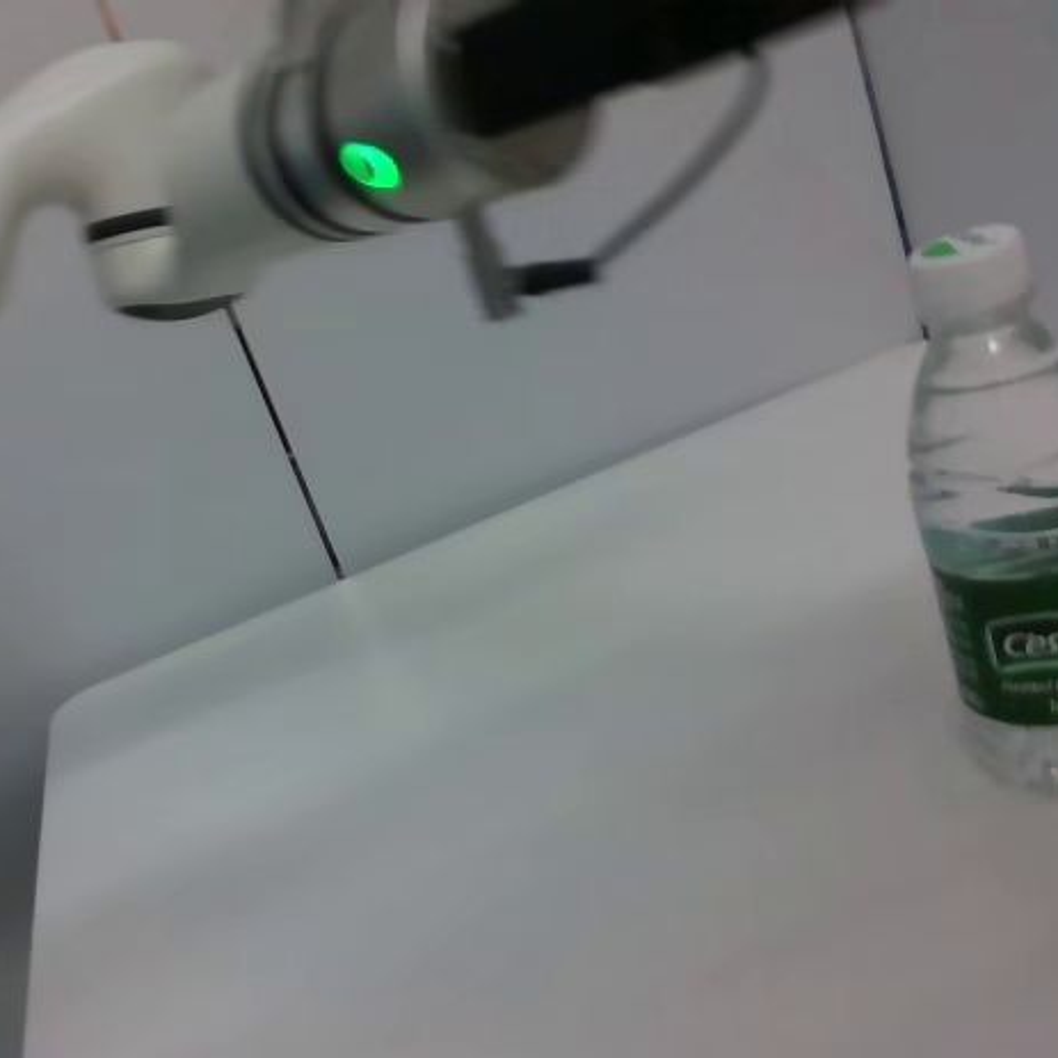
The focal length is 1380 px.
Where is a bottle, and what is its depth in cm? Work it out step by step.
Pixel: (1008, 538)
Opposite edges: (997, 225), (997, 778)
Size in the image = 778 - 225 = 553 px
Physical size ≈ 18.1 cm
Depth = focal length × physical size / size in the image = 1380 × 18.1 / 553 = 45.2 cm
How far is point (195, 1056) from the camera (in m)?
0.487
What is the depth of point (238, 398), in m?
0.842
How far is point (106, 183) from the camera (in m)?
0.527
